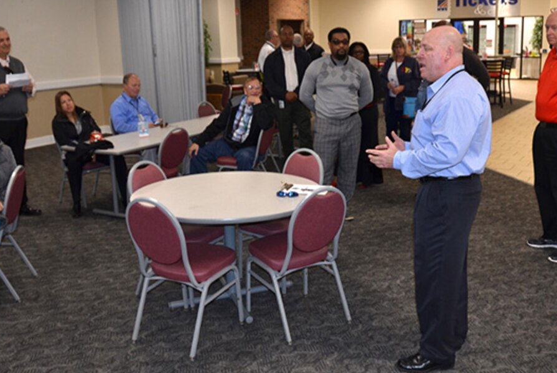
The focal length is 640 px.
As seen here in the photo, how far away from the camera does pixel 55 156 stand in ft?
31.6

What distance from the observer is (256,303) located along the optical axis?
13.8 ft

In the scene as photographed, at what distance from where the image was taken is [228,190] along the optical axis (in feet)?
13.4

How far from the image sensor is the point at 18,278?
15.5ft

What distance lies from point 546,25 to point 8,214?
12.9ft

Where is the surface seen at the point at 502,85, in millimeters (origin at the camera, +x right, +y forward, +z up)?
(5787, 16436, 2611)

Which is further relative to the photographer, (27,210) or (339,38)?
(27,210)

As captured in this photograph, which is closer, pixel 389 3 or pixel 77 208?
pixel 77 208

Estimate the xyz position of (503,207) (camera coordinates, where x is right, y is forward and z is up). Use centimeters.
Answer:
(222, 626, -21)

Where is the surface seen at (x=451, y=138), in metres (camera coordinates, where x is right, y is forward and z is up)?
(0.76, 2.78, 0.21)

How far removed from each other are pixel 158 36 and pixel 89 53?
275cm

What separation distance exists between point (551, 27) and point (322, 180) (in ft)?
6.31

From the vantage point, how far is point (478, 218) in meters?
5.90

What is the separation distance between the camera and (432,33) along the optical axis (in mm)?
2901

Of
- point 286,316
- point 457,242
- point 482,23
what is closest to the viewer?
point 457,242

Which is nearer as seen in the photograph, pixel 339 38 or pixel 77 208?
pixel 339 38

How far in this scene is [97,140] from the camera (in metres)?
6.10

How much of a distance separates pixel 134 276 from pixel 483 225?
10.1 feet

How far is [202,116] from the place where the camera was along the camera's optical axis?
8173 millimetres

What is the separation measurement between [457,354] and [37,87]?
8.75 m

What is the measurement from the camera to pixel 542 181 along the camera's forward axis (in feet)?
16.1

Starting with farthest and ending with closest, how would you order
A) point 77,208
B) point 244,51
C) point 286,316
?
point 244,51 → point 77,208 → point 286,316

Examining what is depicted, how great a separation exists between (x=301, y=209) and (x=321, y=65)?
253 cm
